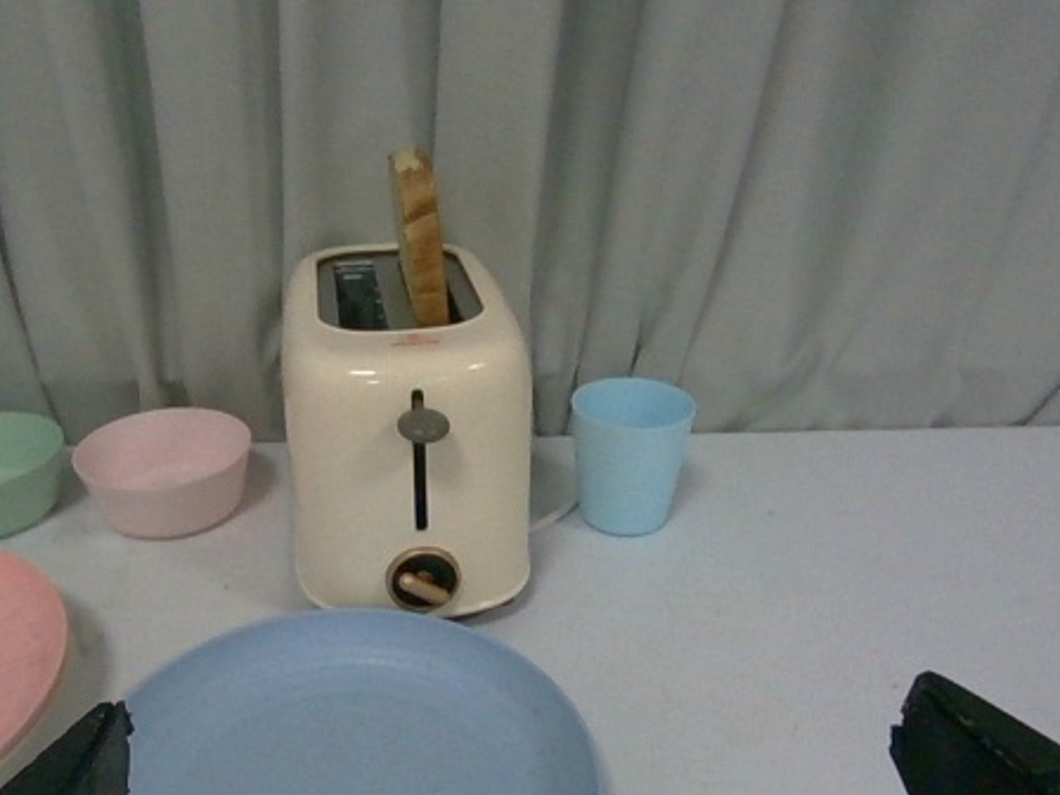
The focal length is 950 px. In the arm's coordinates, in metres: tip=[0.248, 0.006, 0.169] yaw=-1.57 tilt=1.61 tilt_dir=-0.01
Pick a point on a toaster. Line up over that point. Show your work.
Toaster: at (410, 419)
Where the gripper would land: below the picture
Gap right in the picture ≈ -0.005 m
Gap up in the picture ≈ 0.336 m
Picture right, in the arm's axes = (cos(yaw), sin(yaw)) = (cos(-1.57), sin(-1.57)) = (0.001, -1.000)
Picture up, in the arm's axes = (-sin(yaw), cos(yaw)) = (1.000, 0.001)
Move = gap right × picture right + gap up × picture up = -0.005 × (0.001, -1.000) + 0.336 × (1.000, 0.001) = (0.336, 0.005) m
New position = tip + move = (0.248, 0.006) + (0.336, 0.005) = (0.584, 0.011) m
Length of the move = √(0.336² + 0.005²) = 0.336 m
Lined up before the move (within 0.02 m)? 0.336 ≥ 0.02, so no
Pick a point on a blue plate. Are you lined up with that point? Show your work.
Blue plate: at (367, 786)
Where the gripper would land: below the picture
Gap right in the picture ≈ -0.029 m
Gap up in the picture ≈ 0.238 m
Picture right, in the arm's axes = (cos(yaw), sin(yaw)) = (cos(-1.57), sin(-1.57)) = (0.001, -1.000)
Picture up, in the arm's axes = (-sin(yaw), cos(yaw)) = (1.000, 0.001)
Move = gap right × picture right + gap up × picture up = -0.029 × (0.001, -1.000) + 0.238 × (1.000, 0.001) = (0.238, 0.029) m
New position = tip + move = (0.248, 0.006) + (0.238, 0.029) = (0.486, 0.035) m
Length of the move = √(0.238² + 0.029²) = 0.240 m
Lined up (within 0.02 m)? 0.240 ≥ 0.02, so no
